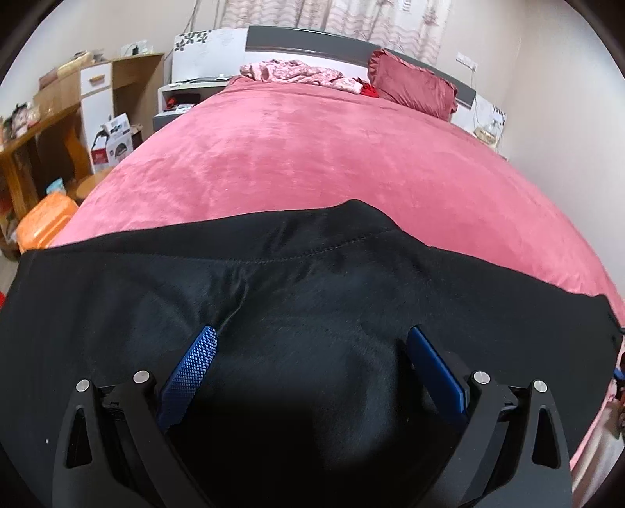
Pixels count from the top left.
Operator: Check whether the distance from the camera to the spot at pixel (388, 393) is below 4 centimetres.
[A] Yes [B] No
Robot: B
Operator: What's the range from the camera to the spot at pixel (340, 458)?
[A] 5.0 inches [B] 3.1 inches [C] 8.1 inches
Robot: B
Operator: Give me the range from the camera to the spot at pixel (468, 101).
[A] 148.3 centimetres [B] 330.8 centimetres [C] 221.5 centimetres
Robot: A
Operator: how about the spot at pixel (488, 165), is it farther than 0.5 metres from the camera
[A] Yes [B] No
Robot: A
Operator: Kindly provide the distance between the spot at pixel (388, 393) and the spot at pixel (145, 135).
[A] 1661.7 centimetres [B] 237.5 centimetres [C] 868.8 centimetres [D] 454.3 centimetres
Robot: B
